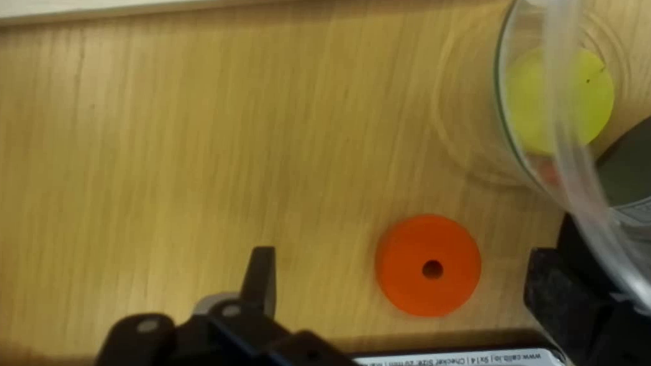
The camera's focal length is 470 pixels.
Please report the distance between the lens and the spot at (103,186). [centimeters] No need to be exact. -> 17 cm.
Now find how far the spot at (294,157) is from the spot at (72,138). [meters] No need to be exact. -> 0.08 m.
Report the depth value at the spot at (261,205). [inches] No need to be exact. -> 7 in.
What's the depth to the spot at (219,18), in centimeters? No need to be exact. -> 16 cm.
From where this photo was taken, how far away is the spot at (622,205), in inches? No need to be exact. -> 5 in.
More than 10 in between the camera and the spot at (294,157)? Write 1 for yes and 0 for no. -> 0
